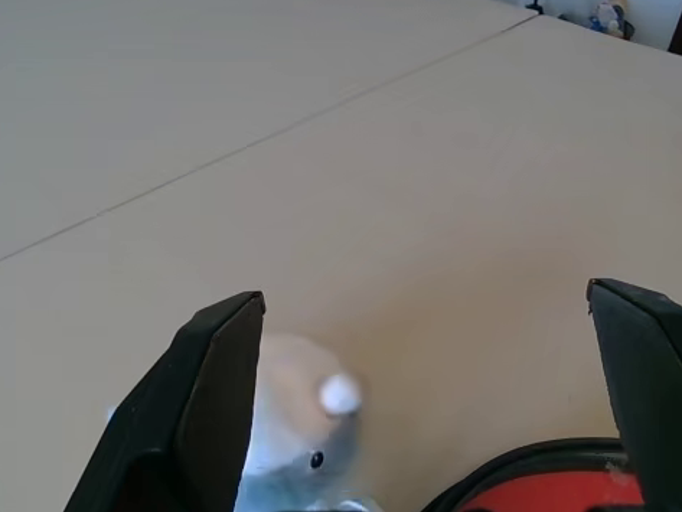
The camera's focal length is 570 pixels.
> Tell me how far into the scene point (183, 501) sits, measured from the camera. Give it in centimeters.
About 8.1 cm.
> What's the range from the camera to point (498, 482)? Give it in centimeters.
21.4 cm from the camera.
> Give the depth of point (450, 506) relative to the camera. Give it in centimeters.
20.4 cm from the camera.
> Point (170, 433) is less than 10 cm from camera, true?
Yes.
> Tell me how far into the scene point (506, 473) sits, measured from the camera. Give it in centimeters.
Close to 21.5 cm.
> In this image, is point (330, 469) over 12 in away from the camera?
No.
